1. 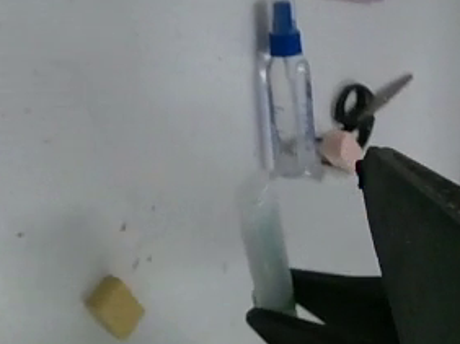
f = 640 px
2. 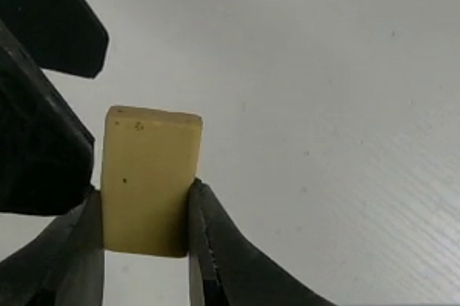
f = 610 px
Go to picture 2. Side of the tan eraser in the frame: left.
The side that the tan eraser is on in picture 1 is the left.
